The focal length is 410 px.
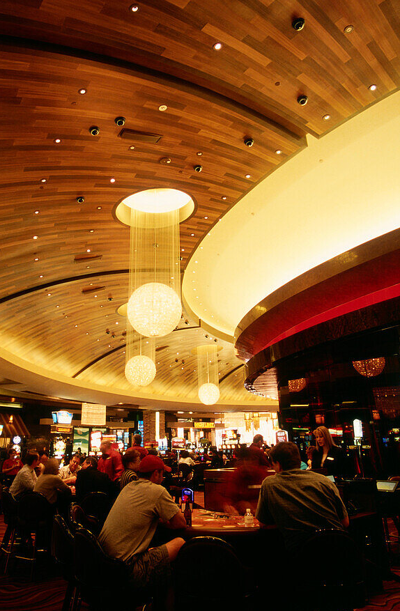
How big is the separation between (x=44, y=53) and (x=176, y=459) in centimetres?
1565

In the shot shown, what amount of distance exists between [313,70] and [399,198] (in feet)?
8.18

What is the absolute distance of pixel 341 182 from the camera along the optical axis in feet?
20.6

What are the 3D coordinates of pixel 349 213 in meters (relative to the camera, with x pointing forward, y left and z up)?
(6.59, -2.40, 1.48)

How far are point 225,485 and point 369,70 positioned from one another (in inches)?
245

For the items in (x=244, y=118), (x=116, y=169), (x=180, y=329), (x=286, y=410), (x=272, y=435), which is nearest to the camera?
(x=244, y=118)

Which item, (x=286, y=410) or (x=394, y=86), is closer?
(x=394, y=86)

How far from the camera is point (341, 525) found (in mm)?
2654

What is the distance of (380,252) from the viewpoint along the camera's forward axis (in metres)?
5.62

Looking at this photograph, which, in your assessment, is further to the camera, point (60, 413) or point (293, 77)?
point (60, 413)

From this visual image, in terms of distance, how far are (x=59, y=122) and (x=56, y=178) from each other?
4.20 ft

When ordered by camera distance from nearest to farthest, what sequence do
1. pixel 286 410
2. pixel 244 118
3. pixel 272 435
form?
pixel 244 118 < pixel 286 410 < pixel 272 435

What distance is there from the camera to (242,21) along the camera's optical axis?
3800 millimetres

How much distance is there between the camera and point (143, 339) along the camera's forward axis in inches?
663

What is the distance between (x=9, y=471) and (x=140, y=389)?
1214cm

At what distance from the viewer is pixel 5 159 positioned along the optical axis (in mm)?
5418

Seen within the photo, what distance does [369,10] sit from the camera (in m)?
3.75

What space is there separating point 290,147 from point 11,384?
14.8 m

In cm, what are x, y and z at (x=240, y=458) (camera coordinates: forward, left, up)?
(595, -58, -221)

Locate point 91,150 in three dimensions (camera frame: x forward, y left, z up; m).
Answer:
(5.53, 1.51, 2.16)

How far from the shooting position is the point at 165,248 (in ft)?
28.5

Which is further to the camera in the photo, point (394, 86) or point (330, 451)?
point (330, 451)

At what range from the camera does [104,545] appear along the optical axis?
270cm
